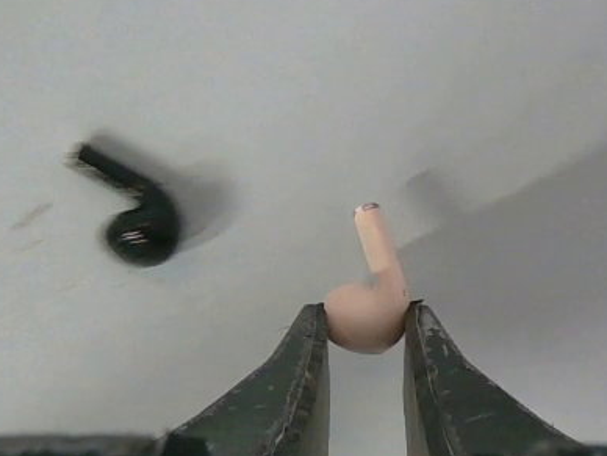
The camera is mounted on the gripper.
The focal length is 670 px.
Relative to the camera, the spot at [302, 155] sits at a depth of 15.5 centimeters.
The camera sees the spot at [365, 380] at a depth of 16.7 centimeters.
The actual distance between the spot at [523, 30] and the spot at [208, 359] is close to 10.7 centimeters.
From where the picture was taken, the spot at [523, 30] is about 14.7 centimeters away.
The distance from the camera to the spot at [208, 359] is 16.7 centimeters.
